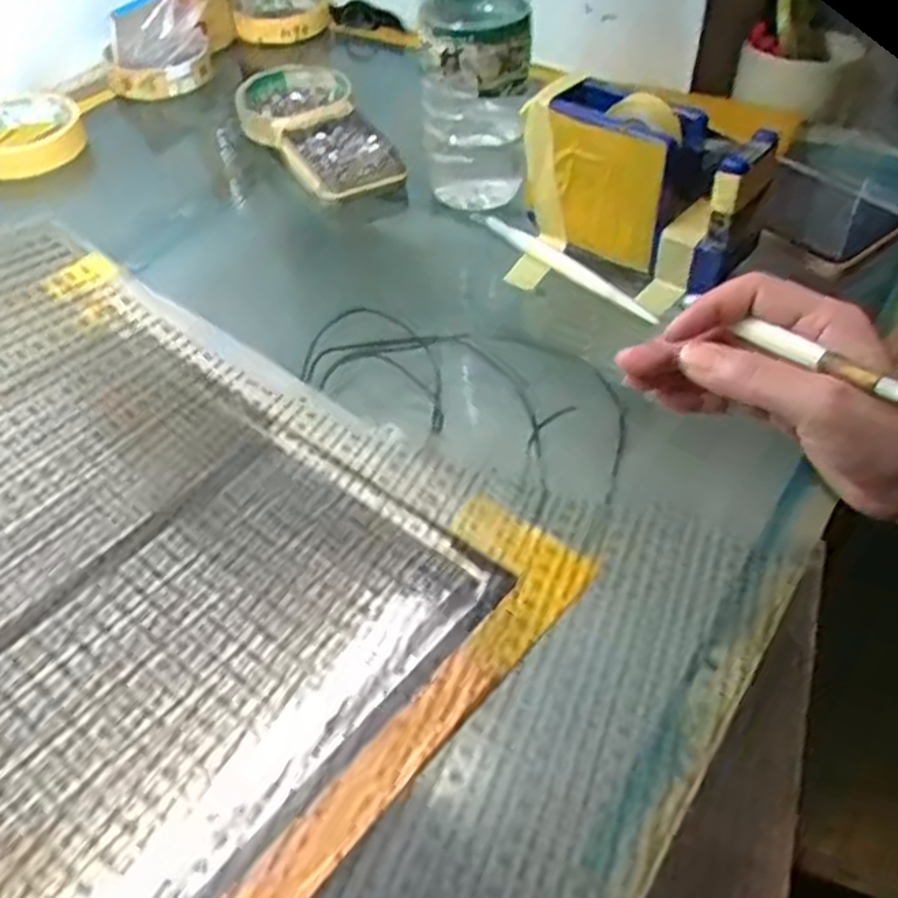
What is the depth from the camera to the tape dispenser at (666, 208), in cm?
49.5
